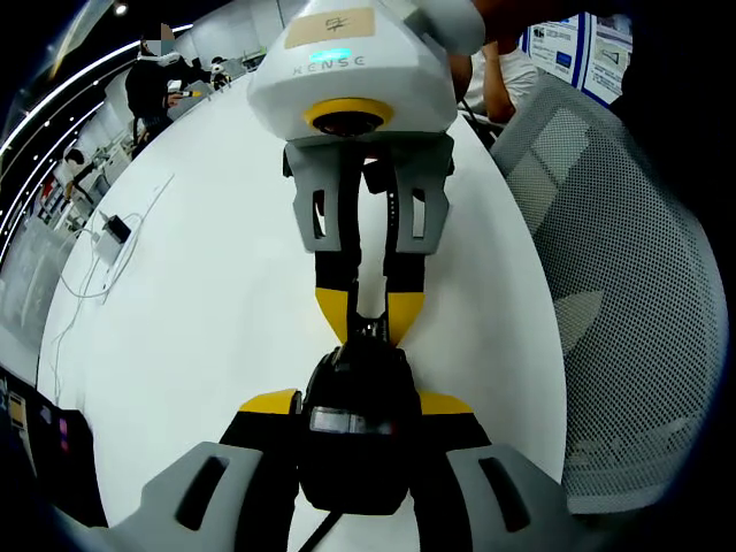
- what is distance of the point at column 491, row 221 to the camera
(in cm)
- 21.9 cm
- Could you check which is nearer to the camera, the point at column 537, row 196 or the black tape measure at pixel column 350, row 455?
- the black tape measure at pixel column 350, row 455
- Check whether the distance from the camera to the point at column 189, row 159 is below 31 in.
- yes
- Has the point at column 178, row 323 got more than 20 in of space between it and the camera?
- no
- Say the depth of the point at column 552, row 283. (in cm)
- 20.1 cm
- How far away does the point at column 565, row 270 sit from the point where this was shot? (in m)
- 0.185 m
